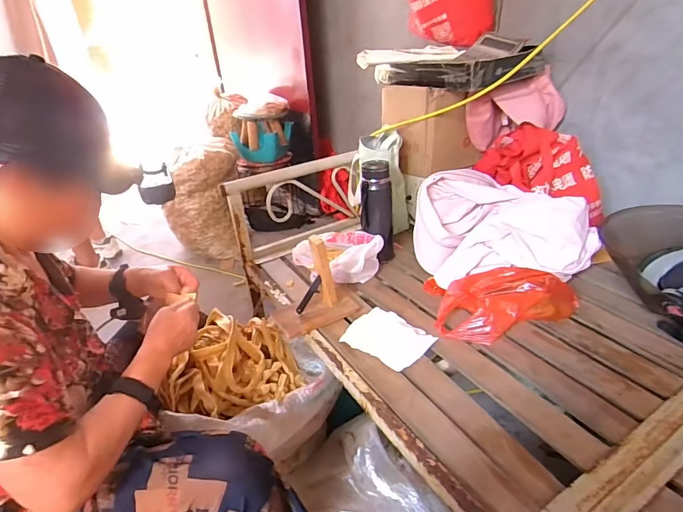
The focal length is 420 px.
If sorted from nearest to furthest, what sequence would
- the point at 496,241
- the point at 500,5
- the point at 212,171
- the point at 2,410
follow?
the point at 2,410, the point at 496,241, the point at 500,5, the point at 212,171

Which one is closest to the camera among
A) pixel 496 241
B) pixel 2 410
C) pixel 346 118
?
pixel 2 410

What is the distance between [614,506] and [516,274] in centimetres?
41.6

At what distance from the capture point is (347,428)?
834 mm

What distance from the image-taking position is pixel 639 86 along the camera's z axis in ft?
3.14

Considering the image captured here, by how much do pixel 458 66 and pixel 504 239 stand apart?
0.41 m

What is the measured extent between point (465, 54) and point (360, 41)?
2.641 ft

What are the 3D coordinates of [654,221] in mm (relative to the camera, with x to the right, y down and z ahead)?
(634, -70, 854)

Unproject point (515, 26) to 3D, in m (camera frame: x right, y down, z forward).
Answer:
(0.478, -0.632, 1.151)

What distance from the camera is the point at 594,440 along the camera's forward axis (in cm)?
63.6

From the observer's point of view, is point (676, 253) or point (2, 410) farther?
point (676, 253)

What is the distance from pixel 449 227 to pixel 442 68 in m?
0.38

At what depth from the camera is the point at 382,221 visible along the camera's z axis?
1.04 m

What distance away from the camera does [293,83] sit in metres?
2.15

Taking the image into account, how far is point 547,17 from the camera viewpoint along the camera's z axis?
3.541ft

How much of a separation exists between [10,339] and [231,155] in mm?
1504

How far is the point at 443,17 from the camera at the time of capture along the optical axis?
3.816 ft

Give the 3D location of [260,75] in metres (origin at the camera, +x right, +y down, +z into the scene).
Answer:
(-0.458, -1.011, 2.333)

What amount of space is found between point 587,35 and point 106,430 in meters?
1.27

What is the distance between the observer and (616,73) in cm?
98.7

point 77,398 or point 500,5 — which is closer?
point 77,398

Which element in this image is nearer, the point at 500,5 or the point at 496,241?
the point at 496,241

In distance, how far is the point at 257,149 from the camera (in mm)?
1999
